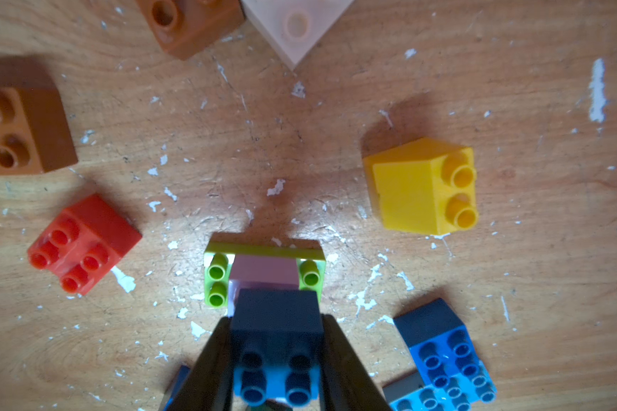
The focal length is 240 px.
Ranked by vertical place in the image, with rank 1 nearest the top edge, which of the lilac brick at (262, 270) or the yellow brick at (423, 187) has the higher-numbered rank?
The lilac brick
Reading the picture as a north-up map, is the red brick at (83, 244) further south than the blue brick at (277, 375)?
No
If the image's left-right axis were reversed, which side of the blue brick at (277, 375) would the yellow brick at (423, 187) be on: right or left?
Left
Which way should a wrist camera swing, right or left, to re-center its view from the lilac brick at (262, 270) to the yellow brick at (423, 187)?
Right
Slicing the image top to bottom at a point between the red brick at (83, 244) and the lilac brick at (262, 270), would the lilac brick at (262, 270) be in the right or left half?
Right
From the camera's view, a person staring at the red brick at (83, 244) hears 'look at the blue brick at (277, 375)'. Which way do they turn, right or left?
Right
